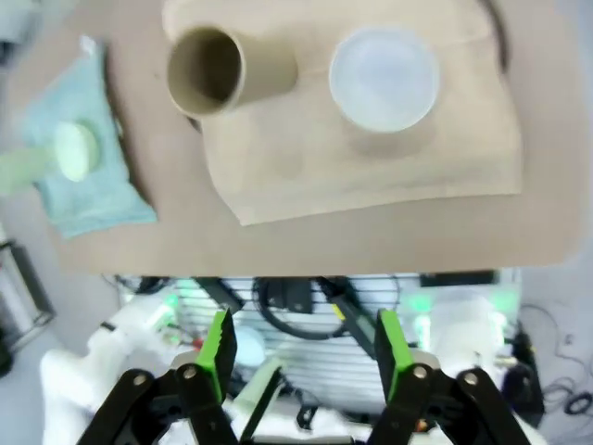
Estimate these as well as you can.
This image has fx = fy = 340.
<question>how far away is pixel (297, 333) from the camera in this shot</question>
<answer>Around 30.4 in.</answer>
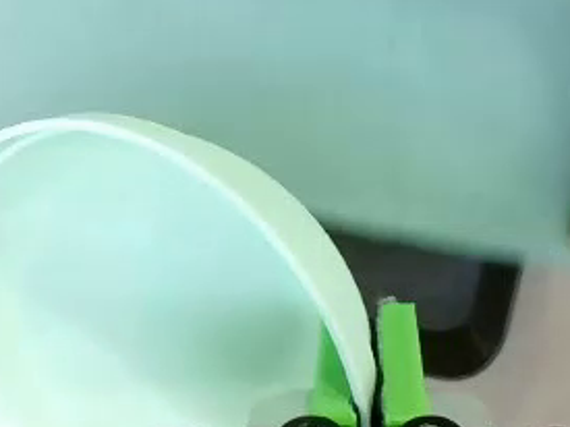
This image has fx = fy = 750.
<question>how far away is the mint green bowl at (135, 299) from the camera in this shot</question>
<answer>Around 6.9 in.</answer>
